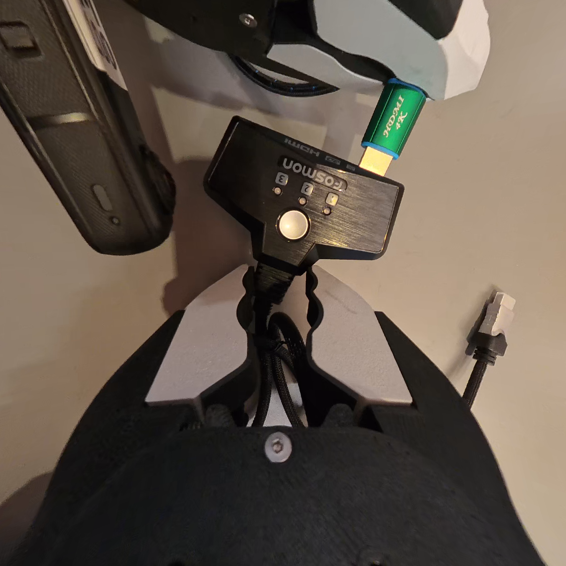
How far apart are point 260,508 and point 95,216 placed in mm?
83

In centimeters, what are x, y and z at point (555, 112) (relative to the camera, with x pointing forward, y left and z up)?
(18.8, -21.5, 13.5)

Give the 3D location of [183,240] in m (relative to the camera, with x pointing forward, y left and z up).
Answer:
(0.156, 0.065, 0.028)

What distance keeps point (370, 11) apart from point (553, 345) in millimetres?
285

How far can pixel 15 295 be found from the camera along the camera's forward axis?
0.144 meters

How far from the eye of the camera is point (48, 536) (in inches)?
1.64

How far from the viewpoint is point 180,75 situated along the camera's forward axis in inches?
5.78

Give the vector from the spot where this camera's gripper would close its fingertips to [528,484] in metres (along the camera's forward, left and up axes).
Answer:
(0.073, -0.225, -0.193)

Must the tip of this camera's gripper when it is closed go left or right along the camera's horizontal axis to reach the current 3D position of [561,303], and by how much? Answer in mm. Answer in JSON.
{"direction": "right", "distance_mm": 242}

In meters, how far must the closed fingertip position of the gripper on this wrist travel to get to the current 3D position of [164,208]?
0.077

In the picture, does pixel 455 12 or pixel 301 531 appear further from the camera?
pixel 455 12

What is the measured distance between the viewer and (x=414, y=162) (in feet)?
0.573

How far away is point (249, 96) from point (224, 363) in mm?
167

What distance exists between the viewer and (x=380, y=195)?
0.113 meters

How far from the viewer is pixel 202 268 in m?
0.159

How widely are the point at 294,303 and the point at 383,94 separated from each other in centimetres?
12.4

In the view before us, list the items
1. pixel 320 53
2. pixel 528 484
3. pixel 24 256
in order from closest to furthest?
pixel 320 53
pixel 24 256
pixel 528 484

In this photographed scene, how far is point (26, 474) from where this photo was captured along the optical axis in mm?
153

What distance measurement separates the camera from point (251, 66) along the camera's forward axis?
0.149 m

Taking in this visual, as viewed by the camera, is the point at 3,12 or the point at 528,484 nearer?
the point at 3,12

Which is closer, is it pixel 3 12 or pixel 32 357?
pixel 3 12

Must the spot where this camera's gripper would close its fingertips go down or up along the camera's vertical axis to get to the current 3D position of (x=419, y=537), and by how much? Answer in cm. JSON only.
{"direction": "down", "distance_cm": 5.0}

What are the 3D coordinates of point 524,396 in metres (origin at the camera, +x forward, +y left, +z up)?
(0.208, -0.212, -0.100)

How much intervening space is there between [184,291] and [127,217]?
0.092 metres

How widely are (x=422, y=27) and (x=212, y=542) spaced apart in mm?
132

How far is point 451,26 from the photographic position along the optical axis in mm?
70

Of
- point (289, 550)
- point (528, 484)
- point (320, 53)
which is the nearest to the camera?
point (289, 550)
